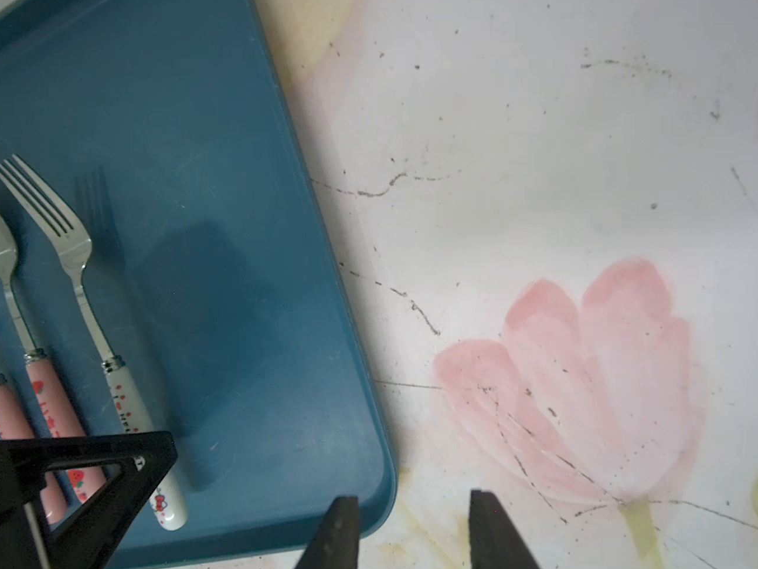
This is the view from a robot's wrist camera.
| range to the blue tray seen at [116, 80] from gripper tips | 8.7 in. |
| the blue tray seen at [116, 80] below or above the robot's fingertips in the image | Above. |
